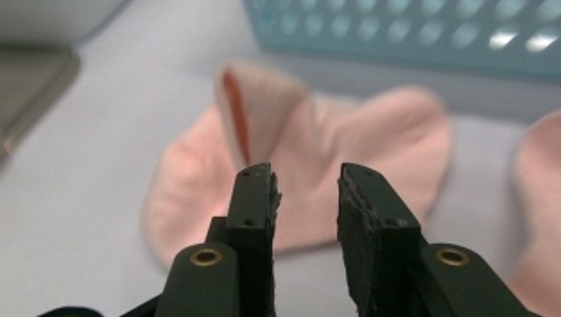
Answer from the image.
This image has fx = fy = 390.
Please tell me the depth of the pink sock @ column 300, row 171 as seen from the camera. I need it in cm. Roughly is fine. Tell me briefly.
16 centimetres from the camera.
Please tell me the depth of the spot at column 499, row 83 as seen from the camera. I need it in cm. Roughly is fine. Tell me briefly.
19 centimetres from the camera.
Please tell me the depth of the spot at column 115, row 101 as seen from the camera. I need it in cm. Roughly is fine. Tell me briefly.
24 centimetres from the camera.
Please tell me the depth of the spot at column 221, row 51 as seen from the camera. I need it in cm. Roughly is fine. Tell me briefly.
25 centimetres from the camera.
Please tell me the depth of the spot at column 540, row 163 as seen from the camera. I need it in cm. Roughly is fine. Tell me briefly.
15 centimetres from the camera.
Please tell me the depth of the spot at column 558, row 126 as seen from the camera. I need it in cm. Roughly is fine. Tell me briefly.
16 centimetres from the camera.
